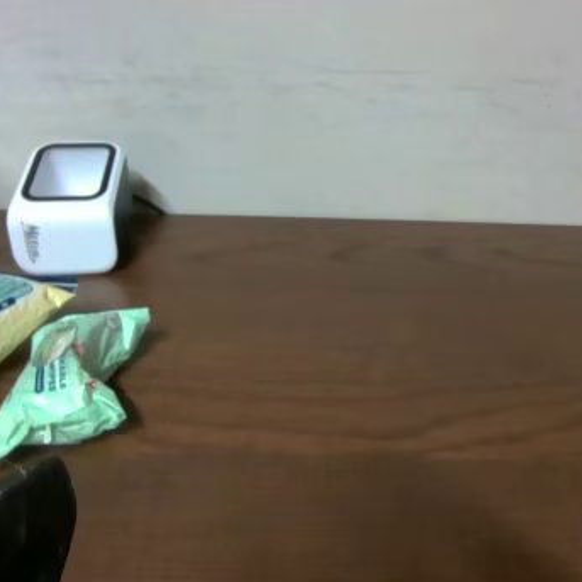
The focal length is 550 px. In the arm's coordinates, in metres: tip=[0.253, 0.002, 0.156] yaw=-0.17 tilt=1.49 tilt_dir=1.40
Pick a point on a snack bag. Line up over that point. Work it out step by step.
Snack bag: at (61, 408)
Spot straight below the gripper: below the picture
Gap right in the picture ~ -0.155 m
Gap up in the picture ~ 0.169 m
Picture right, in the arm's axes = (cos(yaw), sin(yaw)) = (cos(-0.17), sin(-0.17)) = (0.986, -0.169)
Picture up, in the arm's axes = (-sin(yaw), cos(yaw)) = (0.169, 0.986)
Move = gap right * picture right + gap up * picture up = -0.155 * (0.986, -0.169) + 0.169 * (0.169, 0.986) = (-0.124, 0.193) m
New position = tip + move = (0.253, 0.002) + (-0.124, 0.193) = (0.129, 0.195) m
Distance to move = sqrt((-0.124)**2 + 0.193**2) = 0.229 m
Lined up to begin with (within 0.02 m)? 0.229 >= 0.02, so no
